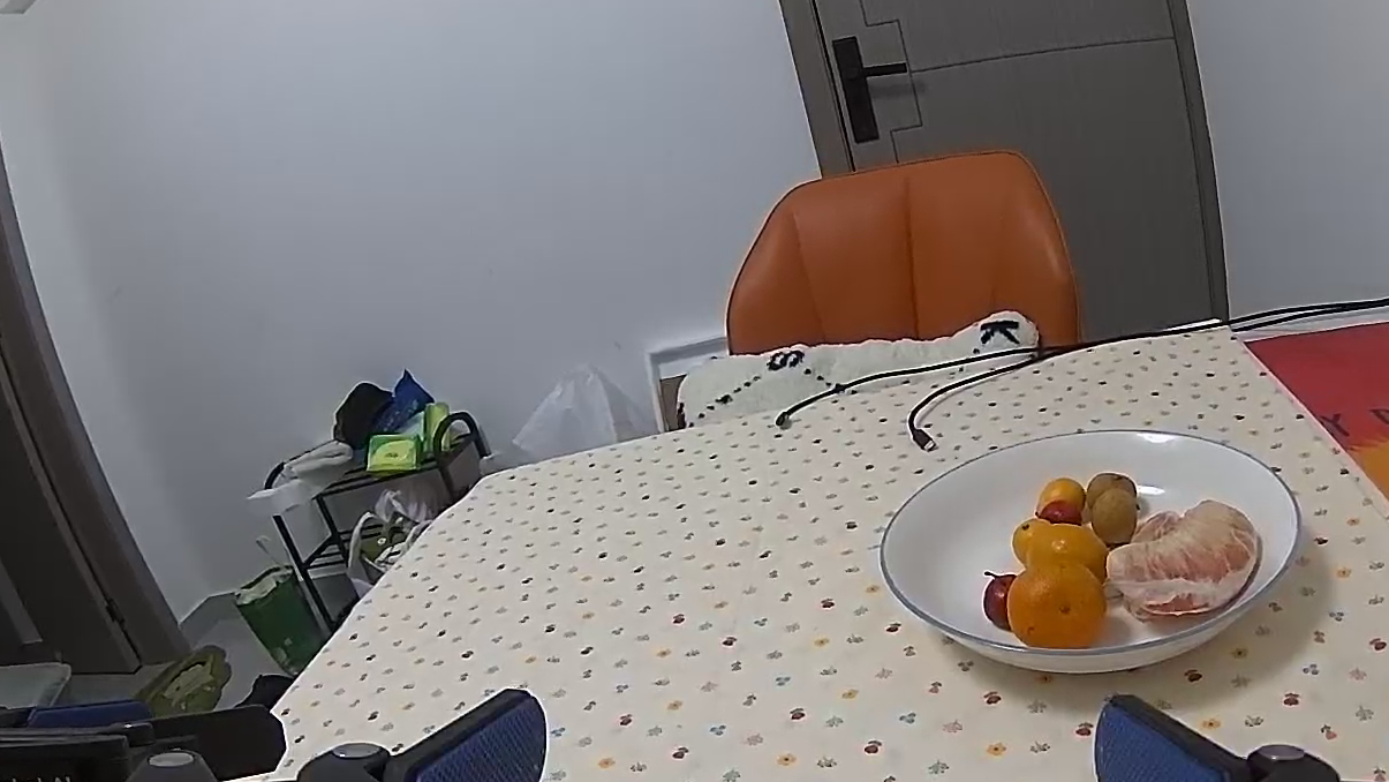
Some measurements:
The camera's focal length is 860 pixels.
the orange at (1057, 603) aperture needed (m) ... 0.042
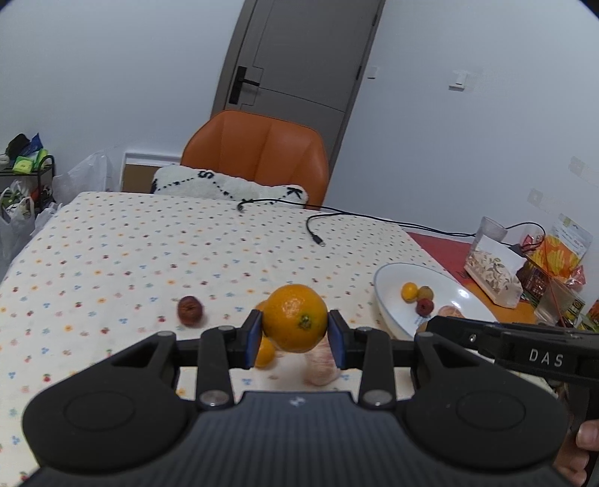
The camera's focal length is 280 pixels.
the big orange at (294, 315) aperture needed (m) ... 0.036
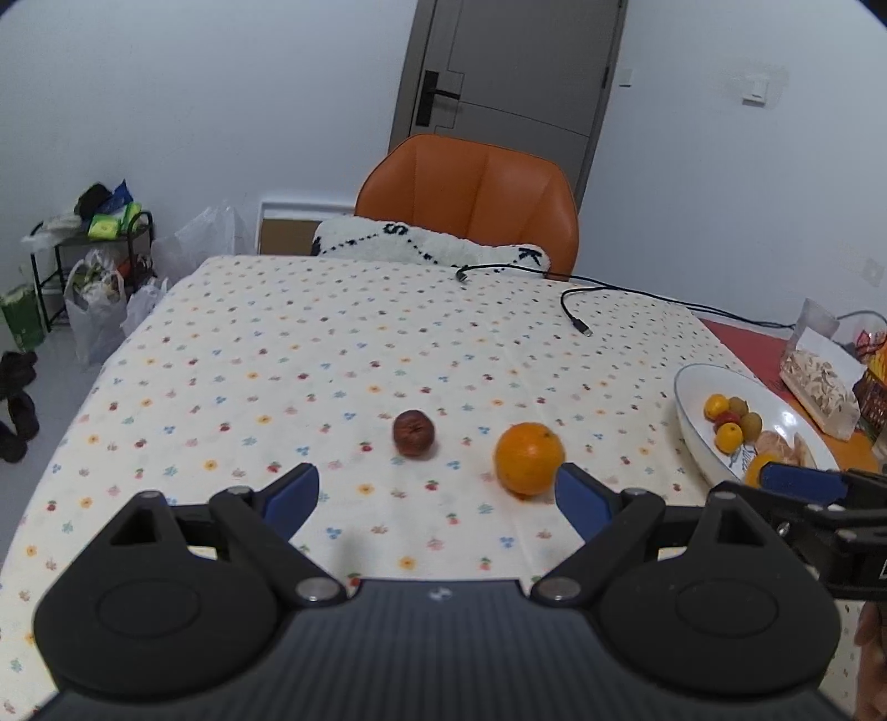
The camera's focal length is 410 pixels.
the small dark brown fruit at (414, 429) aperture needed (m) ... 0.024
